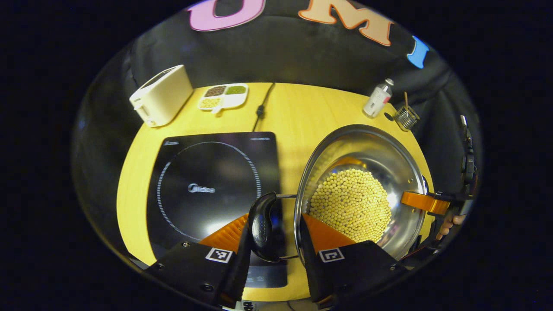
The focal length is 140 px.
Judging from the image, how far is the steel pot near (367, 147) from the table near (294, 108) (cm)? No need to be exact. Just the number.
25

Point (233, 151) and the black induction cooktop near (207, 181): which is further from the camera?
point (233, 151)

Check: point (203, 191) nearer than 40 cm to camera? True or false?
True.

